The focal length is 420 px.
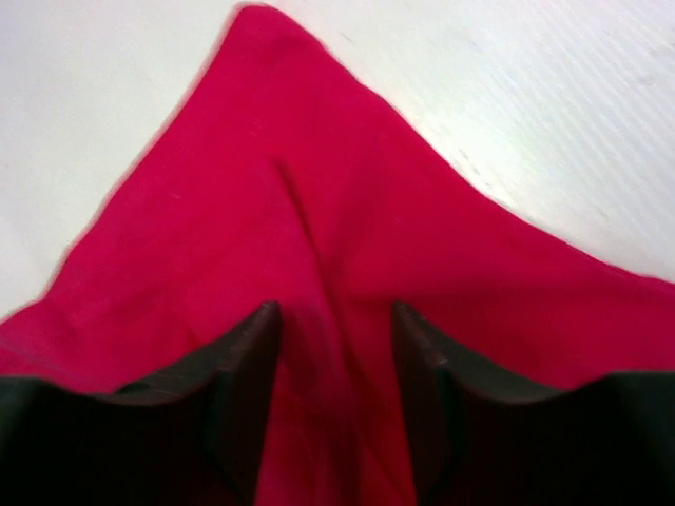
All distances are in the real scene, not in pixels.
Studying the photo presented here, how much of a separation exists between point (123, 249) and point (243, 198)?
6.5cm

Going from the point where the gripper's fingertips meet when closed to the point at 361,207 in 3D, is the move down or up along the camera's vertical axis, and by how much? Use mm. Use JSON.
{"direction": "up", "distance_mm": 38}

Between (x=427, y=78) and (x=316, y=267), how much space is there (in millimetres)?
88

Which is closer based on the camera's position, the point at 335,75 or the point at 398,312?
the point at 398,312

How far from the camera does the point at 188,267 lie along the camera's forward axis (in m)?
0.182

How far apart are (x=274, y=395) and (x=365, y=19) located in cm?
16.0

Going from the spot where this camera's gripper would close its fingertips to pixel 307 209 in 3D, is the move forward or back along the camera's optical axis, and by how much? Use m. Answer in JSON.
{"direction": "forward", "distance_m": 0.022}

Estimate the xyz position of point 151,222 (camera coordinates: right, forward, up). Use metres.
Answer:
(-0.085, 0.192, 0.013)

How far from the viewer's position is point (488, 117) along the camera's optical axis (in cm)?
15.8

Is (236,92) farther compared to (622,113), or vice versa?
(236,92)

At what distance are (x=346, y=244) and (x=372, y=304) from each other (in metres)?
0.025

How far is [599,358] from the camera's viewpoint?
0.138 m

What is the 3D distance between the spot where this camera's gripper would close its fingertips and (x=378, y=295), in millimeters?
19

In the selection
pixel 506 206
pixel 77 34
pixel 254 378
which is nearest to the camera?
pixel 254 378

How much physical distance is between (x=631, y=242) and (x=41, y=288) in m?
0.270

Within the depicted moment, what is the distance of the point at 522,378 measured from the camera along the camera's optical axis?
0.077 meters

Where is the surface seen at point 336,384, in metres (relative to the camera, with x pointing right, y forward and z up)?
(0.001, 0.158, -0.051)

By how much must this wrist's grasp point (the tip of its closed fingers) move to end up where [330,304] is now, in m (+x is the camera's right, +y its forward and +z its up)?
(-0.001, 0.013, 0.000)

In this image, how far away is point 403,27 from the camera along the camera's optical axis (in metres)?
0.170

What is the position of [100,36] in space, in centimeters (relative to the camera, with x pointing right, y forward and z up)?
(-12.4, 21.9, 11.5)

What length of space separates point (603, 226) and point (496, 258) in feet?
0.129

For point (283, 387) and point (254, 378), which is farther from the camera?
point (283, 387)

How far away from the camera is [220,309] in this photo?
176mm

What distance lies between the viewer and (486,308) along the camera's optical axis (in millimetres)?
149

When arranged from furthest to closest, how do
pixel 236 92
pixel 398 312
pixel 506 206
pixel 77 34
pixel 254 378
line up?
pixel 77 34 → pixel 236 92 → pixel 506 206 → pixel 398 312 → pixel 254 378

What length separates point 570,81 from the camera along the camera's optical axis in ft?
0.493

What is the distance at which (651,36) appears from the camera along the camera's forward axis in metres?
0.144
